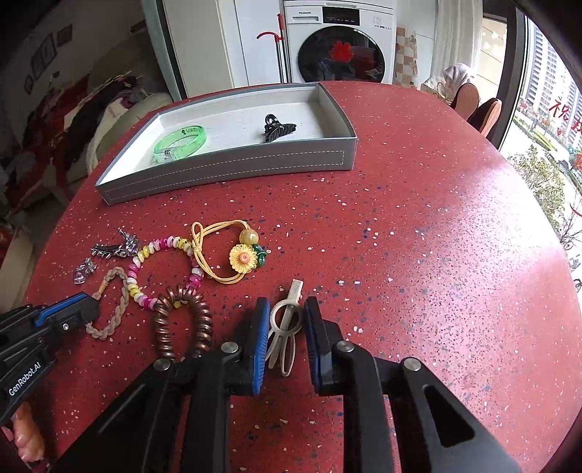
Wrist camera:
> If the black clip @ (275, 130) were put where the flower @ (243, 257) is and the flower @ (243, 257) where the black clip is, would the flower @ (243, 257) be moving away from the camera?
yes
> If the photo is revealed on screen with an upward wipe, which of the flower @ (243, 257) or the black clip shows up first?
the flower
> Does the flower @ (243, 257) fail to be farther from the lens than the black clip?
yes
